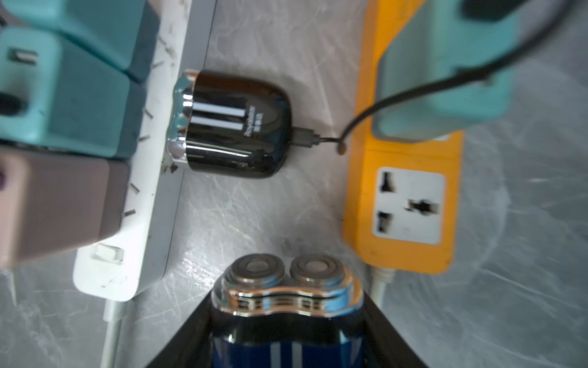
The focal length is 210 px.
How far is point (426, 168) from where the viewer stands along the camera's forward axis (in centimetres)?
10.6

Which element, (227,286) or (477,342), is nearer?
(227,286)

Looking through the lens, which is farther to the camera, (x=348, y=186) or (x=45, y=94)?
(x=348, y=186)

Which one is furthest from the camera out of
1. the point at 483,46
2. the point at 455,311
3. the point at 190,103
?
the point at 455,311

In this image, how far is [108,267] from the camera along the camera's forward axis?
0.388 ft

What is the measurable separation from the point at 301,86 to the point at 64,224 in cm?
14.2

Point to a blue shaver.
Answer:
(287, 344)

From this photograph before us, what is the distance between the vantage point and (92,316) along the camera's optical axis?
0.144 meters

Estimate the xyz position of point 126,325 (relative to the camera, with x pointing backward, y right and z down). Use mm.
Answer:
(-143, -111, 94)

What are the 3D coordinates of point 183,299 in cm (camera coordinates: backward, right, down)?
(-14.1, -7.1, 7.6)

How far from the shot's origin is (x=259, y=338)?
61 mm

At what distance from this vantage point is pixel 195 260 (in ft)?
0.465

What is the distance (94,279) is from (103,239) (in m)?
0.028

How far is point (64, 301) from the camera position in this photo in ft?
0.478

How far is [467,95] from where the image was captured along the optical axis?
6.2cm

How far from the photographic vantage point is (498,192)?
13.3cm

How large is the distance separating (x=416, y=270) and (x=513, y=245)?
84 mm

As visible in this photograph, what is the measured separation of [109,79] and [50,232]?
0.222 feet
